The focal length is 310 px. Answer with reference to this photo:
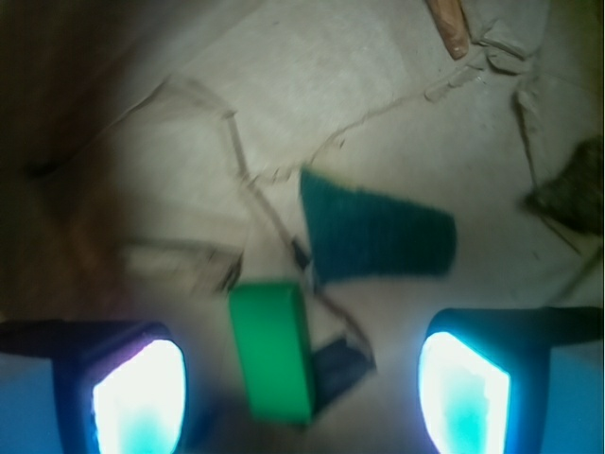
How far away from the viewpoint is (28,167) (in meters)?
0.128

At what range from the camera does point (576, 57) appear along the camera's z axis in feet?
0.326

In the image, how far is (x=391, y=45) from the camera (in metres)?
0.114

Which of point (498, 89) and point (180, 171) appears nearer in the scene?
point (498, 89)

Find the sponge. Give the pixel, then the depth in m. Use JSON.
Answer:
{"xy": [379, 236], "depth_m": 0.106}

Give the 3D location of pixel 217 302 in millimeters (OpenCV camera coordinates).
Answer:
(-34, 35, 152)

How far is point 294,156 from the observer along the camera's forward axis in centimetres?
13.1

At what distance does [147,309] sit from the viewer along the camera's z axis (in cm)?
16.2

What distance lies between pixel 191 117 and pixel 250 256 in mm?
66

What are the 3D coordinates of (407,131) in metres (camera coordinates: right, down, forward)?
(0.047, -0.039, 0.121)

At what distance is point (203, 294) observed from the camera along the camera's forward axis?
15.3 centimetres

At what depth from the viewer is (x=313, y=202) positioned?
0.354ft

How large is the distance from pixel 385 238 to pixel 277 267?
54 mm

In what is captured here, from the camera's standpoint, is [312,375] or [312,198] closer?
[312,198]

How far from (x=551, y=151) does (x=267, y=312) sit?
12.7 centimetres

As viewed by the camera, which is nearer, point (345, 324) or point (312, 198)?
point (312, 198)

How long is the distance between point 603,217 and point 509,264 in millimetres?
37

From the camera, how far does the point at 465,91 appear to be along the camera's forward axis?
113 millimetres
